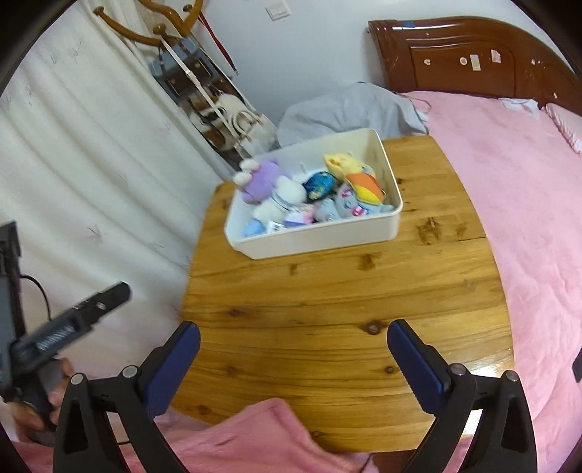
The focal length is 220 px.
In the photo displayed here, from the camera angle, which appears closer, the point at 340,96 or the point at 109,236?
the point at 109,236

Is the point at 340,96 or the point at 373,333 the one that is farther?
the point at 340,96

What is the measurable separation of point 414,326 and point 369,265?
0.12 meters

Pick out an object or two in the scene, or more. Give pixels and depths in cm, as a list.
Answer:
- white bin (320,238): 36.2 cm
- orange mane (365,184): 32.0 cm
- purple plush (260,182): 44.7 cm
- wooden table (346,291): 34.7 cm
- blue cloth ball (319,184): 42.6 cm

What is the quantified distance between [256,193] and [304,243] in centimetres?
16.6

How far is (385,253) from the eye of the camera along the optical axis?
354 millimetres

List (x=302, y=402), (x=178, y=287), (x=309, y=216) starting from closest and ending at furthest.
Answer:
1. (x=302, y=402)
2. (x=309, y=216)
3. (x=178, y=287)

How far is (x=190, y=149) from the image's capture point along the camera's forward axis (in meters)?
0.67

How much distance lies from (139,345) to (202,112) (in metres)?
0.84

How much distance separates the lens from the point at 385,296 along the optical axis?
0.32 metres

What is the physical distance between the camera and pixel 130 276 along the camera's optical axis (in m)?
0.45

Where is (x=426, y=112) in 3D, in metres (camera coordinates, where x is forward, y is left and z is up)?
(0.654, -0.526, 0.562)

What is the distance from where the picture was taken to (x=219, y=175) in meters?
0.78

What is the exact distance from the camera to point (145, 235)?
53.0 centimetres

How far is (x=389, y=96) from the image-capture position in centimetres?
58.6

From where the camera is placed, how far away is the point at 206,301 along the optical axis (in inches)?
17.44

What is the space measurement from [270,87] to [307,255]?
87.7 centimetres

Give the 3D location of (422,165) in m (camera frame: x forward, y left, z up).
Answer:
(0.413, -0.283, 0.192)
